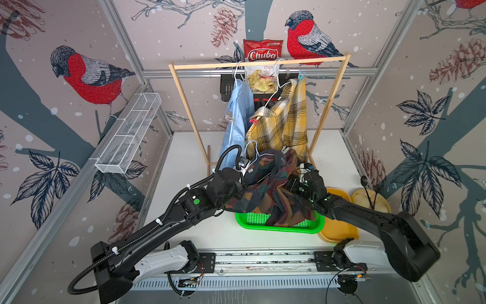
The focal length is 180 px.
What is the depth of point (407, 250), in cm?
42.0
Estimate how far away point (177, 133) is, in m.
1.254
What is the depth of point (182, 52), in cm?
88.8
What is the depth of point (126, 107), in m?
0.836
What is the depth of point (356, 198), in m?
0.873
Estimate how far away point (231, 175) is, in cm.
51.9
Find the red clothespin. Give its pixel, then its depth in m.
(255, 121), 0.695 m
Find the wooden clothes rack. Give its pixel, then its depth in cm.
(347, 59), 63.3 cm
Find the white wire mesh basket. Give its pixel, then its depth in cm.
(119, 153), 72.1 cm
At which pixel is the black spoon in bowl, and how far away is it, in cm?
(364, 179), 90.3 cm
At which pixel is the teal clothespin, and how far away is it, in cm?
(301, 77), 79.0 cm
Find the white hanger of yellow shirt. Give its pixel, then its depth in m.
(287, 83), 0.731 m
